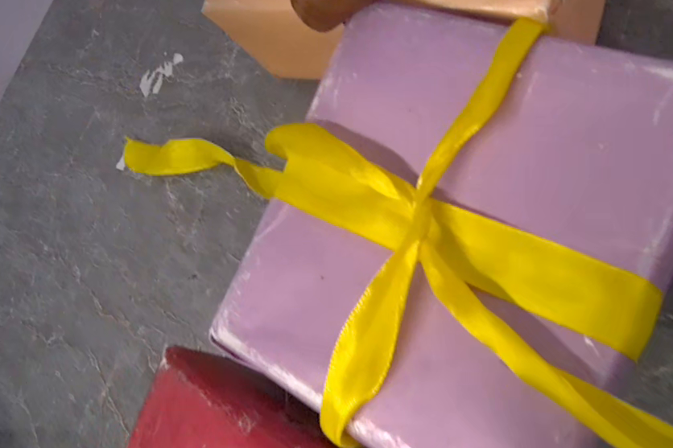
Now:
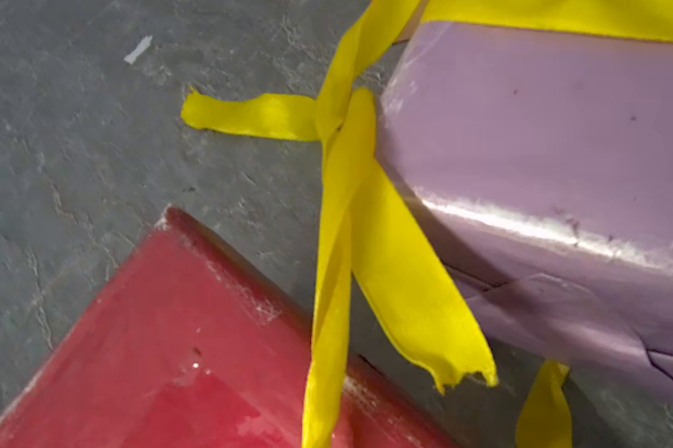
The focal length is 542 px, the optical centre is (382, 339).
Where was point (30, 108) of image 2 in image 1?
[57, 227]
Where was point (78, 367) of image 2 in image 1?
out of view
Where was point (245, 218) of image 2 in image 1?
hidden
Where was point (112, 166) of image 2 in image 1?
[130, 267]
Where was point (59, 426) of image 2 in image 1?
out of view
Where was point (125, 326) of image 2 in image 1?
[158, 446]
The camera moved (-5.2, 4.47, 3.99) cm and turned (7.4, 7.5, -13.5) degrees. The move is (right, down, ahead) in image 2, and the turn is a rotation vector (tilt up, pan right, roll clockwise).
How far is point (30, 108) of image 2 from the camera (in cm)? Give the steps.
Match in image 1: (57, 227)
Lens distortion: small, but non-square pixels can throw off triangulation
Estimated depth ≈ 32.5 cm
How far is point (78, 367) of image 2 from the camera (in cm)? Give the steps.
Match in image 1: out of view, so can't triangulate
Estimated depth ≈ 15.7 cm
